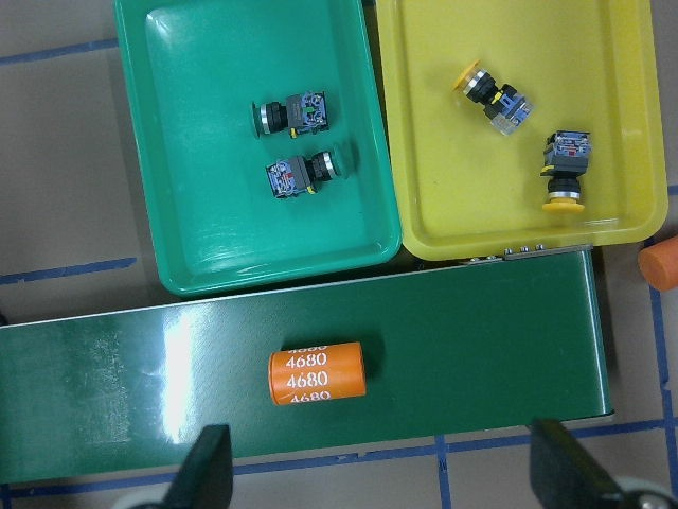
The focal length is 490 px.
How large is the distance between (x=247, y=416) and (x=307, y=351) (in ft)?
0.298

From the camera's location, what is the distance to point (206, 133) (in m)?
0.527

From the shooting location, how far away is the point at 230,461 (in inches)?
5.77

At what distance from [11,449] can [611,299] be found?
2.030 ft

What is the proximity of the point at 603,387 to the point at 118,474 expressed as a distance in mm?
507

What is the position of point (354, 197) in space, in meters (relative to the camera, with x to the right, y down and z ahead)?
(0.015, -0.062, 0.518)

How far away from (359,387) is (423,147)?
0.255 meters

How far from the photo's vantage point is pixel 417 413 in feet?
1.487

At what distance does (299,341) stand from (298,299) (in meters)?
0.040

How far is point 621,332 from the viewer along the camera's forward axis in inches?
20.24

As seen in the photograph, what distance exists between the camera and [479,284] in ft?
1.470

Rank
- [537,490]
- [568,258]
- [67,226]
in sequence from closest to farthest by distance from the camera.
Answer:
[537,490] → [568,258] → [67,226]

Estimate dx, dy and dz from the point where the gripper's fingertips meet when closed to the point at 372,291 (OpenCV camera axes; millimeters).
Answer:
(17, -26, 293)

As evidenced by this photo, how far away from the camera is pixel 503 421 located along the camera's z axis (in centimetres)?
44.8

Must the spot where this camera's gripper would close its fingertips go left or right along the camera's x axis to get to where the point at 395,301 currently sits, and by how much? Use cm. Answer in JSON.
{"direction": "right", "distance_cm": 3.9}

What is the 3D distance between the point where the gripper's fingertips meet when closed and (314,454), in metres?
0.405

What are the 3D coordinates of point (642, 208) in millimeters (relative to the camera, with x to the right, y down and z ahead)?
(303, -48, 492)

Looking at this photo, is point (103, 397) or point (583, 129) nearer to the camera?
point (103, 397)

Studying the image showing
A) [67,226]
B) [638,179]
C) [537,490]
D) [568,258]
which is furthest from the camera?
[67,226]

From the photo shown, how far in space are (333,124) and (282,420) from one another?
302 millimetres

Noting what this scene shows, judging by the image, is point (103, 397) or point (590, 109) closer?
point (103, 397)

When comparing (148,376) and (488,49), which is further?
(488,49)

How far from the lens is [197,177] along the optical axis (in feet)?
1.735

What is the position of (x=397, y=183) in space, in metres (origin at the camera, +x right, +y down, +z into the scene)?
(0.058, -0.072, 0.493)

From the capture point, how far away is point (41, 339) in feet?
1.529

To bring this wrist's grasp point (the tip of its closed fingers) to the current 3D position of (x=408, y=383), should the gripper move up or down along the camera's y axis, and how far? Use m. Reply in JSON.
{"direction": "down", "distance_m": 0.059}

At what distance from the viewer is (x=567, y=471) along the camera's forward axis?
4.78 inches
